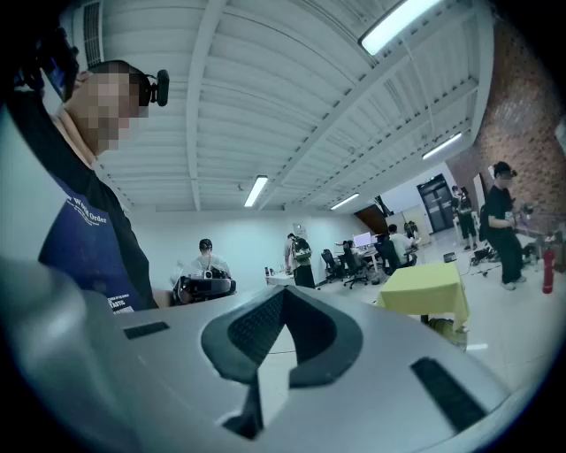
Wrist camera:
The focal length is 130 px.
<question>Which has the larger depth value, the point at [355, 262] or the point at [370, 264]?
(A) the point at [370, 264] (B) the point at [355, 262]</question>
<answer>(A) the point at [370, 264]</answer>
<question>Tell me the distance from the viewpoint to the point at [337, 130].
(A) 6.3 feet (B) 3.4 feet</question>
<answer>(A) 6.3 feet</answer>
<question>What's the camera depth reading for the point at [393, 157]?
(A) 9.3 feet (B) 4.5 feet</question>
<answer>(A) 9.3 feet</answer>
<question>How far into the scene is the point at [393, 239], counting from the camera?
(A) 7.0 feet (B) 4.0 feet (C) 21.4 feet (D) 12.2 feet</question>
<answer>(A) 7.0 feet</answer>
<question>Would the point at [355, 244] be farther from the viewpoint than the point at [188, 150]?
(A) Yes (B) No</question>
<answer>(A) Yes</answer>
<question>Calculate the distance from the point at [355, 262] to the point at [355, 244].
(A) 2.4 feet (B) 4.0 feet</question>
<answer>(B) 4.0 feet</answer>
